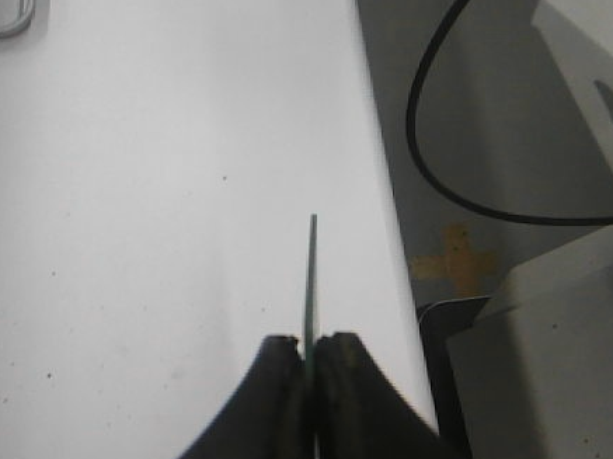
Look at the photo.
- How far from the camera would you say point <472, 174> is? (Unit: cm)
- Around 126.6 cm.
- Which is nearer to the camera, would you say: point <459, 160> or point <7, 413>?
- Point <7, 413>.
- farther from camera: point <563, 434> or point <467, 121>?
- Point <467, 121>.
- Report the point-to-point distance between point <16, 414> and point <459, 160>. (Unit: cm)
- Around 108.2 cm.
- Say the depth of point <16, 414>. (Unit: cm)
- Around 29.8 cm.
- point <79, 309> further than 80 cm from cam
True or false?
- False.
